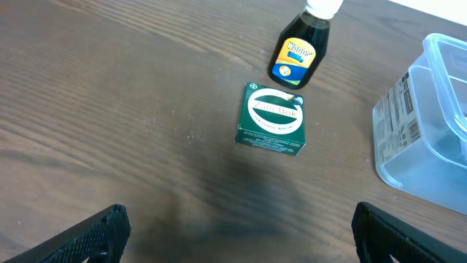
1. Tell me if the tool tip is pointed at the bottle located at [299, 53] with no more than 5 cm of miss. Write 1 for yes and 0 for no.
0
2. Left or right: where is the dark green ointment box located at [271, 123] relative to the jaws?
Right
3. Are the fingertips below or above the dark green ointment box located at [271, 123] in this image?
Below
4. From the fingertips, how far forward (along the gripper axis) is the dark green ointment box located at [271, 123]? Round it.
5 in
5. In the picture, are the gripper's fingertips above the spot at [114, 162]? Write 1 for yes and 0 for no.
0
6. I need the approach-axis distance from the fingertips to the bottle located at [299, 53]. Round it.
8 in
